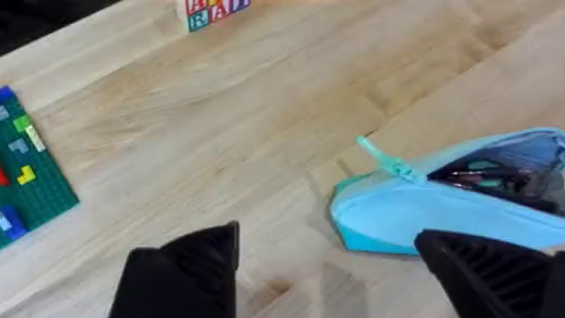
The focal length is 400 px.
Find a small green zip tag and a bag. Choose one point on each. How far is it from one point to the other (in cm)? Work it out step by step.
Small green zip tag: pixel (391, 164), depth ≈ 34.9 cm
Bag: pixel (397, 201), depth ≈ 35.6 cm
Offset across the image ≈ 3.3 cm
Depth offset = 35.6 − 34.9 = 0.7 cm
Straight-line distance = √(offset across the image² + depth offset²) = √(3.3² + 0.7²) = 3.4 cm
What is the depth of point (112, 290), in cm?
39.4
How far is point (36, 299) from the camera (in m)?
0.387
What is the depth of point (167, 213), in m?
0.420
